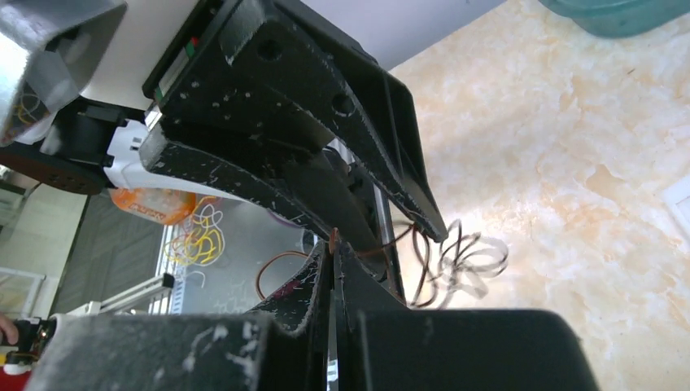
depth from camera for pixel 393,345
I need it in millimeters. A rough figure will do. 32
Give me the range from the camera to pixel 438,304. I need it in millimeters. A rough figure will do. 412
what is distance of pixel 473,159 to the camera
I need it in millimeters. A rough figure will do. 458
Checking: how far is pixel 268,345 from my camera right now? I need it in millimeters. A rough figure will do. 32
the depth at pixel 584,248? I need it in millimeters. A rough figure will do. 347
